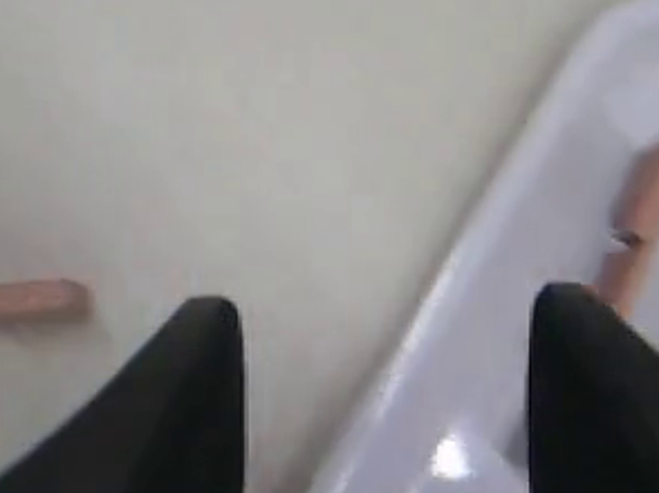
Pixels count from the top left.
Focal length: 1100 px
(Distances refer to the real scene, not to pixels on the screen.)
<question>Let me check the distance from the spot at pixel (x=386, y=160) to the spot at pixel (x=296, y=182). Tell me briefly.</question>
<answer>Straight line: 2.1 centimetres.</answer>
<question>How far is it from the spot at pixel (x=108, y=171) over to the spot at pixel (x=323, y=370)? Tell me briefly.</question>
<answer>About 6.5 centimetres, straight-line.</answer>
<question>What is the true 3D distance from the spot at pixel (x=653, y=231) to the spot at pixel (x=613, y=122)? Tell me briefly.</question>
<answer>~3.3 centimetres</answer>
